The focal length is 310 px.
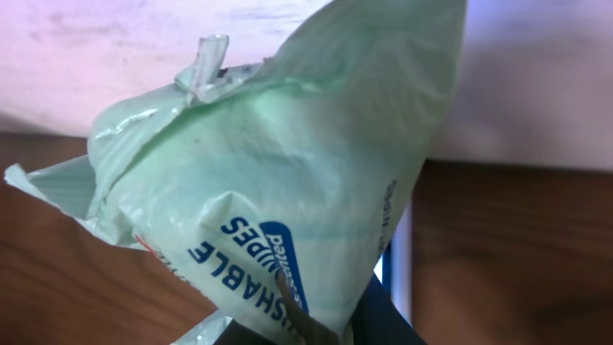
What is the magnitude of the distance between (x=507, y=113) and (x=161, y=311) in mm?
294

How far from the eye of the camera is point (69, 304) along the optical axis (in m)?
0.282

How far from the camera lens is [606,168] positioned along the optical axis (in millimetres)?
213

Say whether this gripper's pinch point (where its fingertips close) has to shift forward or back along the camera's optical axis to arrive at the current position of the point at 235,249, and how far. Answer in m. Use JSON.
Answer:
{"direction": "back", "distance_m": 0.034}

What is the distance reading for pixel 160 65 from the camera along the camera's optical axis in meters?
0.208

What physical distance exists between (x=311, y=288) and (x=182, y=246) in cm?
2.7

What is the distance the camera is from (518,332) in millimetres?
191

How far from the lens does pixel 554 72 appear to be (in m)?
0.154

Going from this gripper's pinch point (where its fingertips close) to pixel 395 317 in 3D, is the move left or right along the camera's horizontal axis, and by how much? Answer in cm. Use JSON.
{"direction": "right", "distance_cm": 1.8}

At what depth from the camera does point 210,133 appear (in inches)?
2.51

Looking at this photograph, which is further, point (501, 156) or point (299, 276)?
point (501, 156)

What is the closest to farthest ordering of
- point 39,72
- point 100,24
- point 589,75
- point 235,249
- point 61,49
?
1. point 235,249
2. point 589,75
3. point 100,24
4. point 61,49
5. point 39,72

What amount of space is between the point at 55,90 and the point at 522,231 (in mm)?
398

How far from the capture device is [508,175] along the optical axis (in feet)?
0.763

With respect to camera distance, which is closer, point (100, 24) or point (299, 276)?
point (299, 276)

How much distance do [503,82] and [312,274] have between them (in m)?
0.164

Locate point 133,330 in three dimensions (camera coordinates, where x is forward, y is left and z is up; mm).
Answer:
(256, 141, -132)

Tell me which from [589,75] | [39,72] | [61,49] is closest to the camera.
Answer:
[589,75]

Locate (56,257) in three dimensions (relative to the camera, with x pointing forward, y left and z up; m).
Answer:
(0.310, 0.249, -0.087)

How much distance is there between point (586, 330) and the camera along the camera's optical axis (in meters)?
0.183

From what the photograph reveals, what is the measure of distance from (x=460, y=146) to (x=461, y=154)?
0.042 feet

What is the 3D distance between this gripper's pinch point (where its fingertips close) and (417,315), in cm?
15.0

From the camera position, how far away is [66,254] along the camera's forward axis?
1.011ft

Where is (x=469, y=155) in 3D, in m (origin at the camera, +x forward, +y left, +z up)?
(0.236, -0.127, 0.012)

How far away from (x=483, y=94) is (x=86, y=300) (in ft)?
1.168

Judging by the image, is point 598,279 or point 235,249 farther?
point 598,279

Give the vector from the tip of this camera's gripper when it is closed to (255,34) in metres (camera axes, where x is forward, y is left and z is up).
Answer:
(0.071, 0.026, 0.108)
